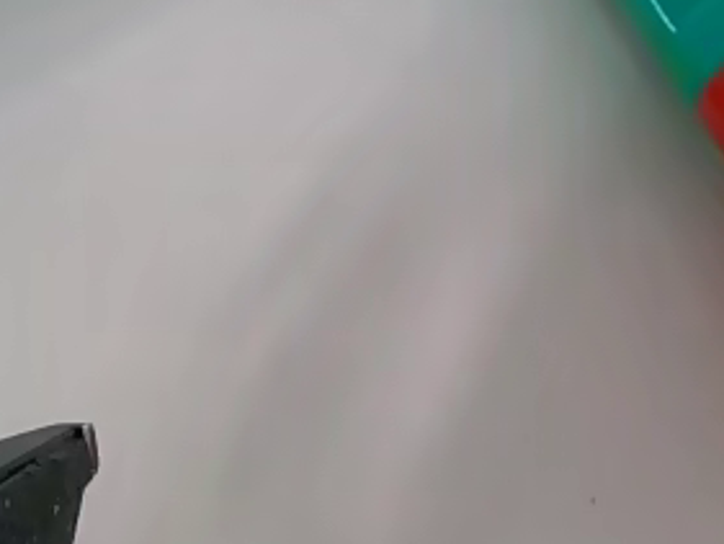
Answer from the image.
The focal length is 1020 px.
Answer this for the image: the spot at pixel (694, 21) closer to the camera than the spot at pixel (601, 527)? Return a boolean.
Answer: False
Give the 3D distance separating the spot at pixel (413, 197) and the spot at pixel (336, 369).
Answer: 0.048 meters
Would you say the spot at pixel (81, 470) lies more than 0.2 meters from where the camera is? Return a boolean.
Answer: False
